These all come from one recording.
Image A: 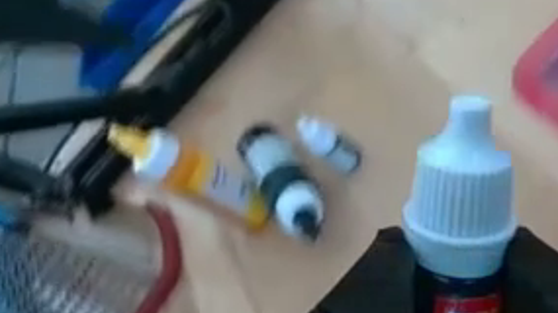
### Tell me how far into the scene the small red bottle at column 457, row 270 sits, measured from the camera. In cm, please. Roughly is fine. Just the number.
9

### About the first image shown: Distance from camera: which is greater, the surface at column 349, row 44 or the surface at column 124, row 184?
surface at column 124, row 184

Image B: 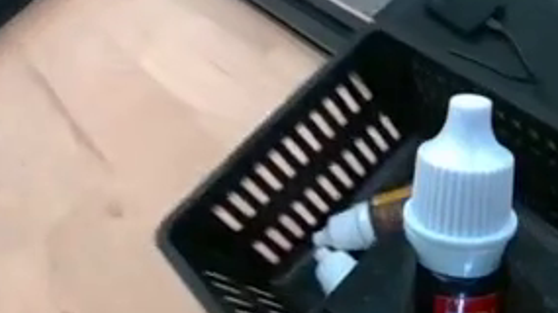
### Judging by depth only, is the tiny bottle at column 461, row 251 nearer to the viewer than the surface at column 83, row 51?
Yes

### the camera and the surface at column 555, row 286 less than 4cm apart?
No

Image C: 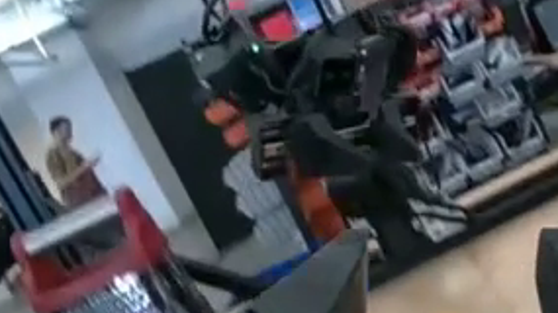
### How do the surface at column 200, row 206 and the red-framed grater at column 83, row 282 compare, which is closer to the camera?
red-framed grater at column 83, row 282

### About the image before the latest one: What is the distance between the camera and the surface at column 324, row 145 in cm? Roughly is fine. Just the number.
24

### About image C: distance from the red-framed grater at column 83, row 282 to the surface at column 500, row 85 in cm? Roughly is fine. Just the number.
166

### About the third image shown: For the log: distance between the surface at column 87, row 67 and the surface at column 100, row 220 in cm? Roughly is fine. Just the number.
386

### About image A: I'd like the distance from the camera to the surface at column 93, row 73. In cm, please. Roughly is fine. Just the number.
232

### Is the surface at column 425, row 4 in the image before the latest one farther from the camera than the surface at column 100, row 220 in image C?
Yes

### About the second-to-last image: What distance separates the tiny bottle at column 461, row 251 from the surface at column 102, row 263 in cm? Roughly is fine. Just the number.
25

